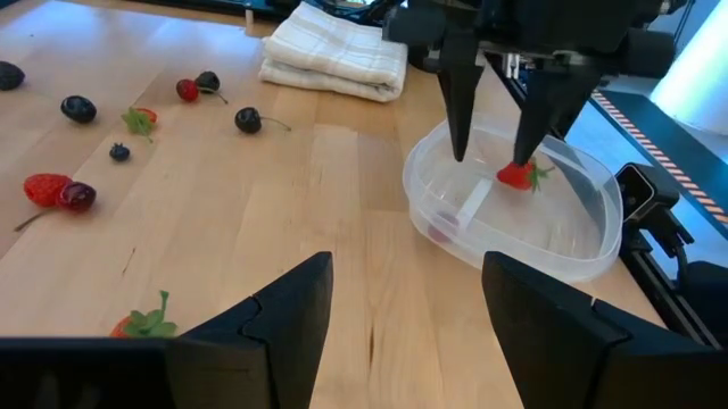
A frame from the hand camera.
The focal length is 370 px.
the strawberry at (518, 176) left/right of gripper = right
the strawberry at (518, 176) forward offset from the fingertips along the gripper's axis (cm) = 25.5
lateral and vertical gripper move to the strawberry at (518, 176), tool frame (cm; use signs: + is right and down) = [13.7, 3.9]
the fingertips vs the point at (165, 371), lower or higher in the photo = higher
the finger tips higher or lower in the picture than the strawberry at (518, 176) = lower
